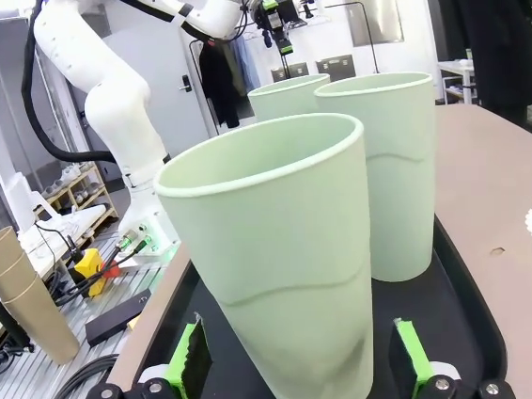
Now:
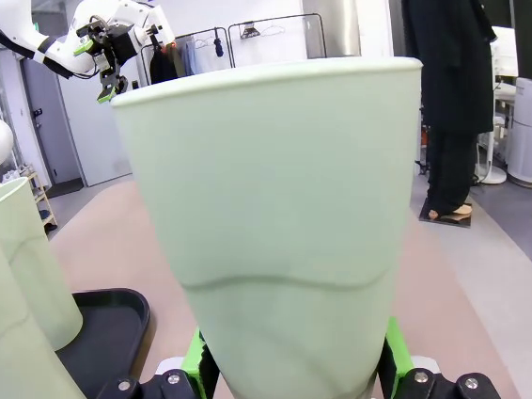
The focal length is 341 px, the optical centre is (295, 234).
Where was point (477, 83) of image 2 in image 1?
[524, 60]
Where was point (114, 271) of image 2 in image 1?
hidden
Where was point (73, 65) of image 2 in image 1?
[214, 29]
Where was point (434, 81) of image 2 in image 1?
[487, 58]
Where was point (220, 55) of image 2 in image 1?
[269, 45]
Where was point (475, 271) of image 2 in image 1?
out of view
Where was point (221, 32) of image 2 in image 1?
hidden
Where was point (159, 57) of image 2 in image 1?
[208, 50]
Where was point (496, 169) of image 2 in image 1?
out of view
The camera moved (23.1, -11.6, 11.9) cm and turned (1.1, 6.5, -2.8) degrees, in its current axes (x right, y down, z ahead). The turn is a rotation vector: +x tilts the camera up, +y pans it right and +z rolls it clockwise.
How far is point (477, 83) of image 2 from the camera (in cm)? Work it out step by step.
In image 1: (524, 60)
Lens distortion: too large to triangulate
Depth by eye ≈ 144.2 cm
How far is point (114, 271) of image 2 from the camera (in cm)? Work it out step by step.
In image 1: hidden, so can't triangulate
Depth by eye ≈ 37.8 cm
